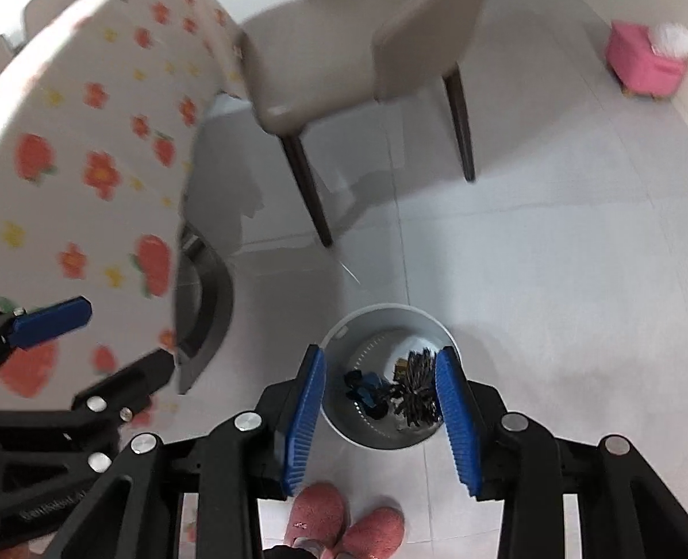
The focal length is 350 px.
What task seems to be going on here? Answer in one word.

Cleaning

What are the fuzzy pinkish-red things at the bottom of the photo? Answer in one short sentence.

They are a pair of slippers on someone's feet.

Range to the bin @ x=387, y=387, in centimetres? Leave out the unit.

71.1

Estimate how far from the lens pixel x=470, y=451 is. Answer in centimetres. Leave out the unit.

7.5

Say which is nearer to the lens: pixel x=467, y=542 or pixel x=125, y=258.

pixel x=125, y=258

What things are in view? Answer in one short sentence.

There is a patterned tablecloth, a chair, a round container with dark items inside, a pink box-like object, a pair of slippers, a tiled floor and black gripper parts with blue pads.

